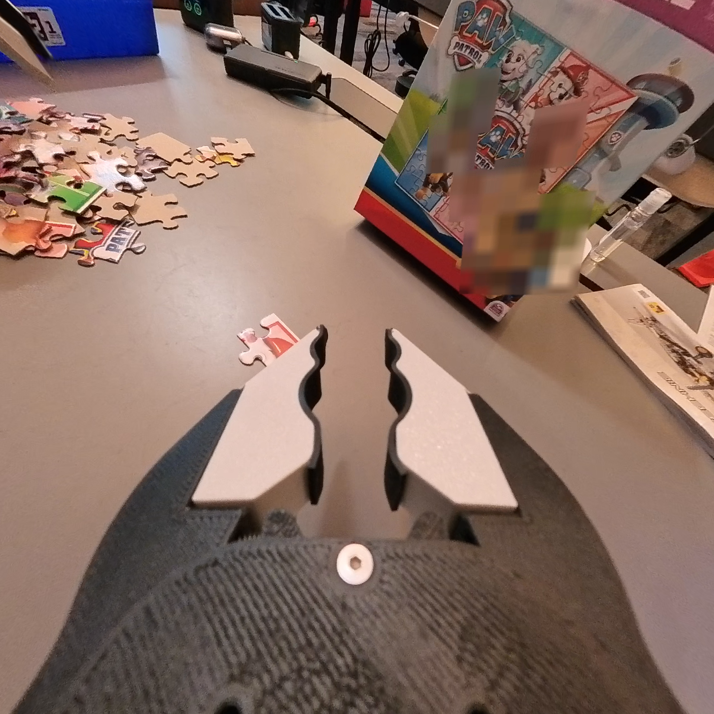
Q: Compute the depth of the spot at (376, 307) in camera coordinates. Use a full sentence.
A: Looking through the camera, the spot at (376, 307) is about 25.8 centimetres away.
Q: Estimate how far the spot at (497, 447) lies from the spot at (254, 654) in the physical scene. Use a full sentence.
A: The 3D distance between the spot at (254, 654) and the spot at (497, 447) comes to 6.3 centimetres.
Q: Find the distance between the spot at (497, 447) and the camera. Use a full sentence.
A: Looking through the camera, the spot at (497, 447) is about 7.5 centimetres away.
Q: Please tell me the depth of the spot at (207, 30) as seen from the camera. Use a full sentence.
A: The spot at (207, 30) has a depth from the camera of 45.4 centimetres.
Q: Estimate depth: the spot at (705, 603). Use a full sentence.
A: The z-distance from the camera to the spot at (705, 603) is 18.5 centimetres.
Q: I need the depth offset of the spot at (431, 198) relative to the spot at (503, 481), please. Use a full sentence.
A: The offset in depth of the spot at (431, 198) relative to the spot at (503, 481) is 19.2 centimetres.
